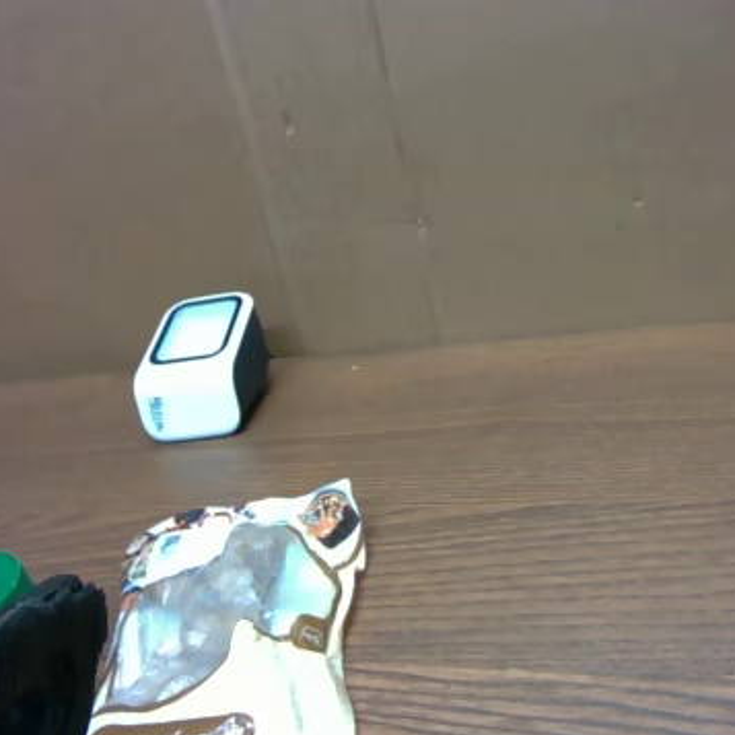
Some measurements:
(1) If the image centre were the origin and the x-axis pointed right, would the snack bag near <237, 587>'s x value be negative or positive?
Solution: Negative.
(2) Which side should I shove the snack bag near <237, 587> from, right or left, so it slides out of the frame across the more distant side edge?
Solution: Left.
